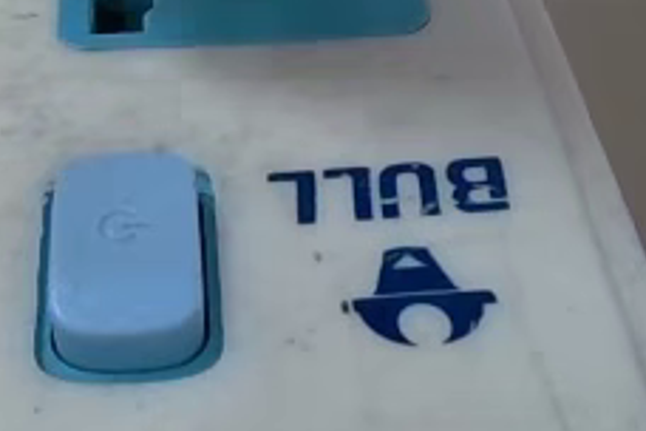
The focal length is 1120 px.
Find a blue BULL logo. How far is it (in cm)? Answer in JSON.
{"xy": [403, 242], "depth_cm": 7.9}
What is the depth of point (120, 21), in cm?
9.9
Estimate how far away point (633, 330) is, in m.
0.074
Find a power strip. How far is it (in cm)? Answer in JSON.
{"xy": [264, 270], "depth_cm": 7.8}
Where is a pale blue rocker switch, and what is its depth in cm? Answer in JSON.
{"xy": [120, 270], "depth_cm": 7.6}
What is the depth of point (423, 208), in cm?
8.1
